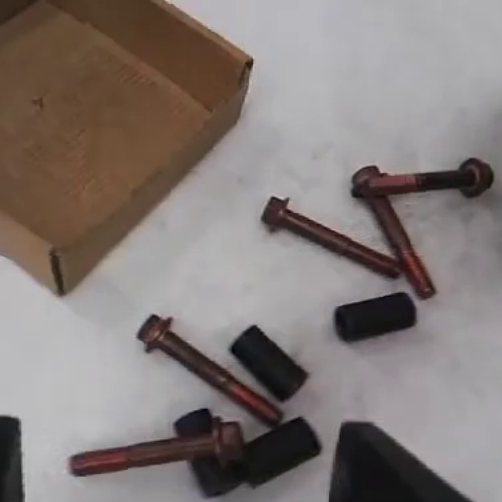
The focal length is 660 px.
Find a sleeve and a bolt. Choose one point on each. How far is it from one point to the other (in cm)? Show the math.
Sleeve: pixel (373, 318), depth ≈ 29.8 cm
Bolt: pixel (204, 366), depth ≈ 28.9 cm
Difference in the image plane ≈ 8.0 cm
Depth difference = 29.8 - 28.9 = 0.9 cm
Total distance = sqrt(difference in the image plane^2 + depth difference^2) = sqrt(8.0^2 + 0.9^2) = 8.1 cm
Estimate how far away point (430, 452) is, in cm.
28.5
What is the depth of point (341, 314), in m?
0.300
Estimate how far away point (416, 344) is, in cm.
30.8
